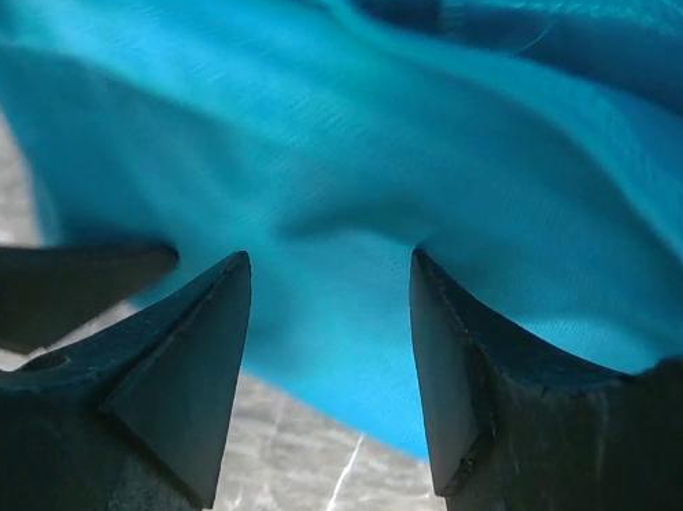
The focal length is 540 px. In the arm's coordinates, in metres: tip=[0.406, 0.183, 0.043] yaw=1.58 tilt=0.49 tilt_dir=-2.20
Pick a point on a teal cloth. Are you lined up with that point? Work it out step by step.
Teal cloth: at (313, 74)
Spot straight below the gripper: (342, 244)
Gap right in the image ≈ -0.001 m
Gap up in the image ≈ 0.055 m
Image right, in the arm's axes = (cos(yaw), sin(yaw)) = (cos(1.58), sin(1.58)) = (-0.009, 1.000)
Image up, in the arm's axes = (-sin(yaw), cos(yaw)) = (-1.000, -0.009)
Move = gap right × image right + gap up × image up = -0.001 × (-0.009, 1.000) + 0.055 × (-1.000, -0.009) = (-0.055, -0.001) m
New position = tip + move = (0.406, 0.183) + (-0.055, -0.001) = (0.351, 0.182) m
Length of the move = √((-0.055)² + (-0.001)²) = 0.055 m
Lined up (within 0.02 m)? 0.055 ≥ 0.02, so no
